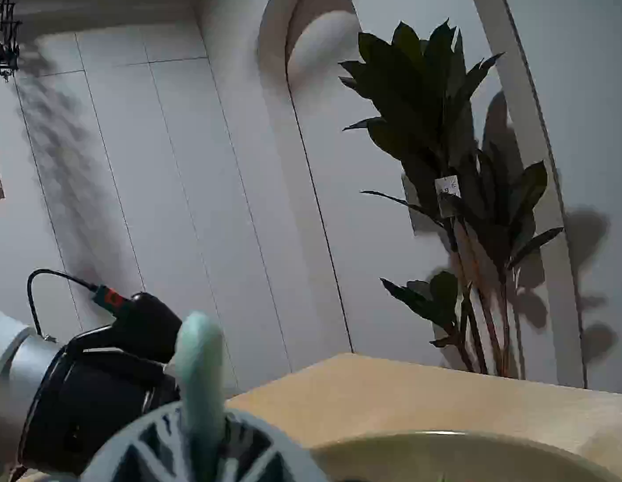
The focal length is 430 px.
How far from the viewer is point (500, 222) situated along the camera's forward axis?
4.760 ft

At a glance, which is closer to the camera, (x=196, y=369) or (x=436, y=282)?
(x=196, y=369)

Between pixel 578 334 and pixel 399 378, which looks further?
pixel 578 334

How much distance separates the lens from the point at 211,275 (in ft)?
8.260

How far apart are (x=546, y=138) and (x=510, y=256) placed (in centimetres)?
42.8

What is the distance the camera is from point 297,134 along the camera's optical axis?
8.336ft

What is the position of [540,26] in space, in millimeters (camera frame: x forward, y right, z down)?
(1457, 766, -703)

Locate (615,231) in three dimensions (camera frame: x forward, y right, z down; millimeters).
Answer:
(1402, 966, -41)

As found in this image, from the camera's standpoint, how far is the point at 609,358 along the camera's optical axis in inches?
57.92

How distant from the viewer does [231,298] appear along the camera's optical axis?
2.569m

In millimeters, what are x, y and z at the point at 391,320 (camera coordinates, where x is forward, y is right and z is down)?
(2250, 416, 394)

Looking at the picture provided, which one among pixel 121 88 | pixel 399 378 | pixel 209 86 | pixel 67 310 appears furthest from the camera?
pixel 209 86

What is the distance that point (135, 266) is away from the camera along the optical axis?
2270mm

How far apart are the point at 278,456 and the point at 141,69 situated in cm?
279.0

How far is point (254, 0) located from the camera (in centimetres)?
229.9

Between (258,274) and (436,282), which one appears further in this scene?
(258,274)

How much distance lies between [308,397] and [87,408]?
44.9cm

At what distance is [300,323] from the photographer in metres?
2.626

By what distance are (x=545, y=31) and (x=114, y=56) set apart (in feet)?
7.037

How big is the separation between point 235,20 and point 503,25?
5.065 feet

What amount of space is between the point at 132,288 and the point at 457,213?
65.56 inches

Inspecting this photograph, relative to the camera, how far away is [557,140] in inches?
59.39

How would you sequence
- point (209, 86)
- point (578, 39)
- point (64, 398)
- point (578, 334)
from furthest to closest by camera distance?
point (209, 86)
point (578, 334)
point (578, 39)
point (64, 398)
